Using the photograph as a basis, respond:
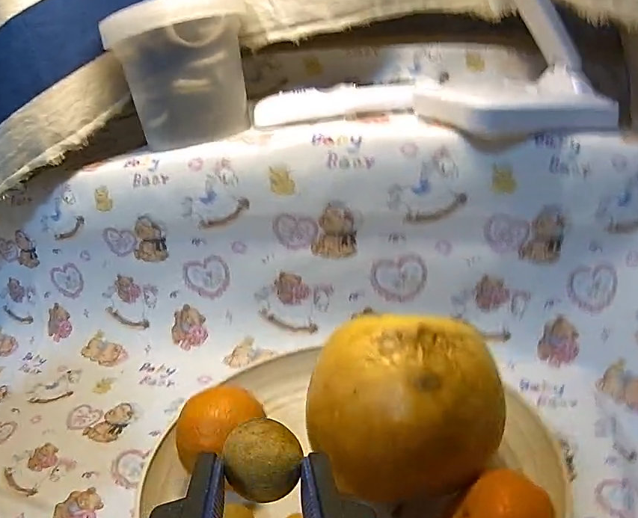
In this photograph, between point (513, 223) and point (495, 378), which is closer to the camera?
point (495, 378)

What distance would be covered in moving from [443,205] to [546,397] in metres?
0.130

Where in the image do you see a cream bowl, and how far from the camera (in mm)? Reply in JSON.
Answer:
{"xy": [554, 464], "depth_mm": 173}

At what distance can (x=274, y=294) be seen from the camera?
309 mm

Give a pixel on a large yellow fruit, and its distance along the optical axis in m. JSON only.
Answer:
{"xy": [405, 404], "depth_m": 0.149}

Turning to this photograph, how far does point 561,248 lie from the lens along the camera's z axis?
259mm

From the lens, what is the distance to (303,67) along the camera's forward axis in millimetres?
362

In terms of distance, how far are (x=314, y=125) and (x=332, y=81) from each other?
0.101 meters

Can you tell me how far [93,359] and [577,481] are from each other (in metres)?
0.345

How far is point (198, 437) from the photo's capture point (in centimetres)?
18.3

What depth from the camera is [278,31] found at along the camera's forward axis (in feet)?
0.991

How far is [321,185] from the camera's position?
0.895ft

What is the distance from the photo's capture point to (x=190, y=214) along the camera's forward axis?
0.294 meters

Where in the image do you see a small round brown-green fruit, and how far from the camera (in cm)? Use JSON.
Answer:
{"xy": [262, 460], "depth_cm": 10.8}

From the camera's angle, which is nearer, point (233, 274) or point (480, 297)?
point (480, 297)

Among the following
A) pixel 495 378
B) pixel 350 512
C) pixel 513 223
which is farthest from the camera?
pixel 513 223

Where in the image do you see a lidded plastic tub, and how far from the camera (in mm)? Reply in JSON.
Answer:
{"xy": [184, 68], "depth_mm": 276}

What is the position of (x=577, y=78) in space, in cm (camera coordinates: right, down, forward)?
(17.5, -12.9, 25.8)

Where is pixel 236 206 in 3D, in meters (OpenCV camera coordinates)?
(-0.051, -0.034, 0.287)

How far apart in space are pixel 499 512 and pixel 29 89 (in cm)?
35.5

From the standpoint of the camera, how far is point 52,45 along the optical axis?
0.841 feet
